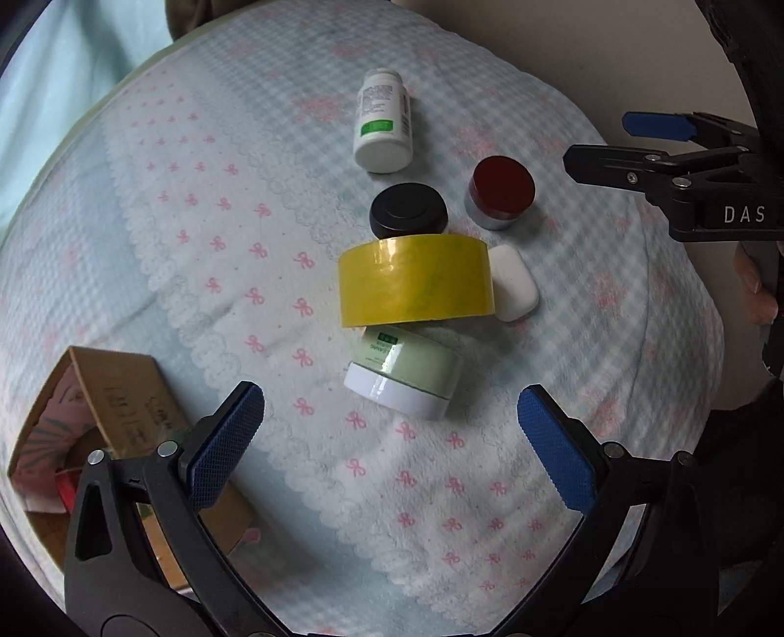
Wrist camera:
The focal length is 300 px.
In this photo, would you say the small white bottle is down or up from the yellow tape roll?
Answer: up
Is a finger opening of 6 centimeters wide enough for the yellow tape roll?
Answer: yes
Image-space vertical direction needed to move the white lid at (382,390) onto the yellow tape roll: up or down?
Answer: up
